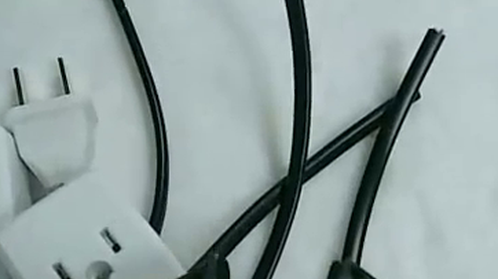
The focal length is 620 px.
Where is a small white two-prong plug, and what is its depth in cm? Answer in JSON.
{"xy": [51, 138], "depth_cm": 16.9}
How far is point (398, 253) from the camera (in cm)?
17.8
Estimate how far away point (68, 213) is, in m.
0.14
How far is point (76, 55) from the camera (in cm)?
18.7
